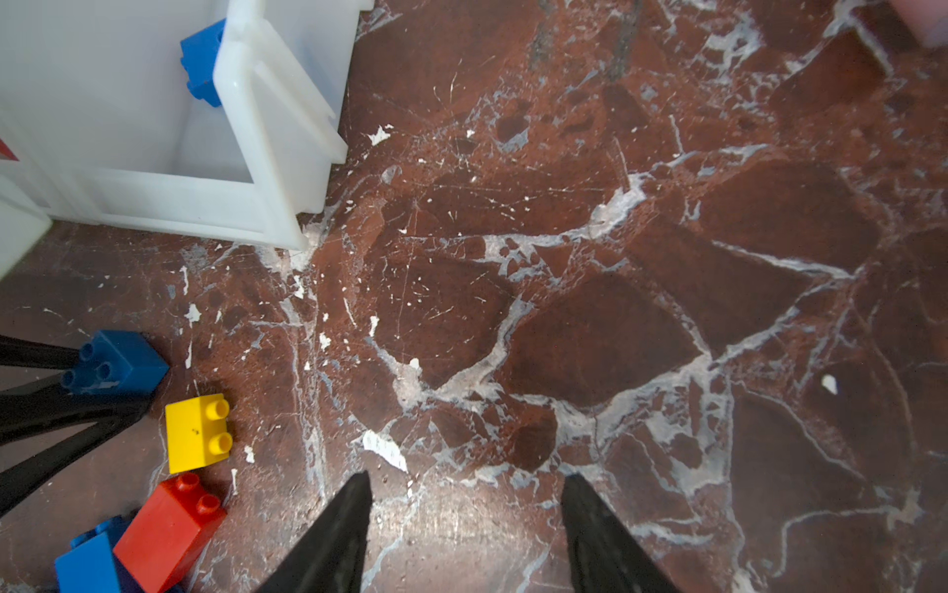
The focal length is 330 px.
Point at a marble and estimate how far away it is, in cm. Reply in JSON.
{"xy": [633, 239], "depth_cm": 16.4}
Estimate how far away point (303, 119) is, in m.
0.15
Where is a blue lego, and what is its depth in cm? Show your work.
Pixel: (120, 367)
Endpoints: (114, 394), (115, 331)
Span in the image = sqrt((115 - 114)**2 + (394 - 331)**2) = 63 px
Actual span ~ 3.1 cm
Depth = focal length * actual span / span in the image = 330 * 3.1 / 63 = 16.2 cm
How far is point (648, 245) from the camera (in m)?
0.16
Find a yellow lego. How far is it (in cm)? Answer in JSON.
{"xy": [199, 437], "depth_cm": 16.6}
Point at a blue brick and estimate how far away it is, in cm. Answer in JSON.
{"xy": [90, 571], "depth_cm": 16.4}
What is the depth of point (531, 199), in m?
0.17
